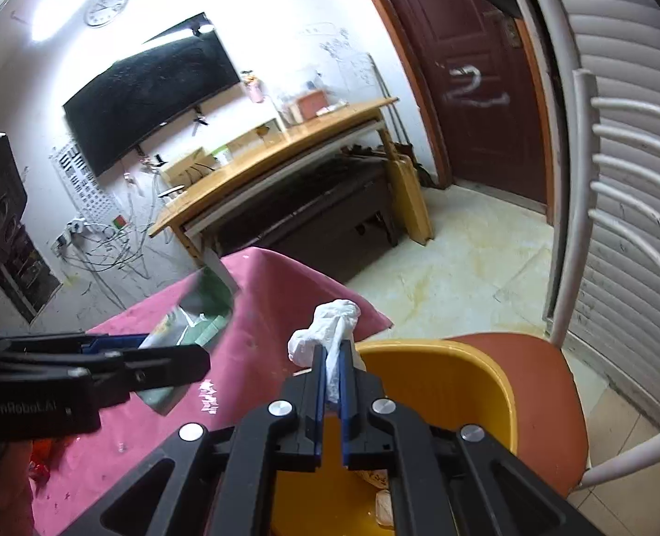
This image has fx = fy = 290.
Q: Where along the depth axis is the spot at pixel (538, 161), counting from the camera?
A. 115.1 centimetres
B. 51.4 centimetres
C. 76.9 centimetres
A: A. 115.1 centimetres
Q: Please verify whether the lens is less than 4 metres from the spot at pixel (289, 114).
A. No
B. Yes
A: B. Yes
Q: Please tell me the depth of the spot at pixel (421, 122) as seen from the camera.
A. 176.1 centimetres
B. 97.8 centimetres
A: A. 176.1 centimetres
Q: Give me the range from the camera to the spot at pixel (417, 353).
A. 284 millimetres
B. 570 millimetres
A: A. 284 millimetres
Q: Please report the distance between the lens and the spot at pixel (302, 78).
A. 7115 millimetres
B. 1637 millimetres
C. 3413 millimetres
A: B. 1637 millimetres
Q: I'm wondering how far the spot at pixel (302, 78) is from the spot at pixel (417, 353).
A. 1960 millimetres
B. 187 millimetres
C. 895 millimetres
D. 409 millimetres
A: A. 1960 millimetres
